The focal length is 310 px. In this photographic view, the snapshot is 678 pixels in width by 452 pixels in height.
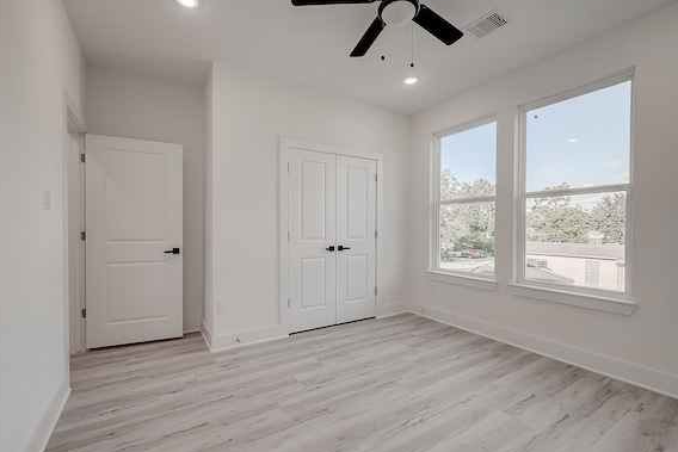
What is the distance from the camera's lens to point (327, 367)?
8.60 feet

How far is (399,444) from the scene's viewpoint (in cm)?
170

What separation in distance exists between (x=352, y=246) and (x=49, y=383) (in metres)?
2.95

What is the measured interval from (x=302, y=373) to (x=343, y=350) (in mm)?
608

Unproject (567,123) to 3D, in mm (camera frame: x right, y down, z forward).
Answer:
(2159, -965, 2961)

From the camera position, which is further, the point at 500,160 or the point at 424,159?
the point at 424,159

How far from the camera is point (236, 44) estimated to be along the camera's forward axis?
9.16 ft

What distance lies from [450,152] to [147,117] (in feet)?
11.9

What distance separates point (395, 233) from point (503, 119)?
1.86m

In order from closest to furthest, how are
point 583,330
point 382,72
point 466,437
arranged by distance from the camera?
point 466,437 < point 583,330 < point 382,72

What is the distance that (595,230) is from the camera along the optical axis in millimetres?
2743

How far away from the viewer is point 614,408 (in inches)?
81.3

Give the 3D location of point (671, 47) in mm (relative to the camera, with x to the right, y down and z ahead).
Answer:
(2431, -1305, 2319)

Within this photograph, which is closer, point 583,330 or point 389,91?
point 583,330

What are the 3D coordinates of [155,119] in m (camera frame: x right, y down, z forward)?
(-2.04, -1.17, 3.42)

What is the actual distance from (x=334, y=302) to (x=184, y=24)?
311cm

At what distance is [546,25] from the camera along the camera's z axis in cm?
254

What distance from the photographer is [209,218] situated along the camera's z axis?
3.12 metres

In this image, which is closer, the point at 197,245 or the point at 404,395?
the point at 404,395

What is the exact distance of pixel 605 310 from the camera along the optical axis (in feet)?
8.40

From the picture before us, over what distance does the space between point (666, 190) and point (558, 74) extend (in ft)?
4.43

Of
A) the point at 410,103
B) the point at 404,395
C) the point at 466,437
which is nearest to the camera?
the point at 466,437

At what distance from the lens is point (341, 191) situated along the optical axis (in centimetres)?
384
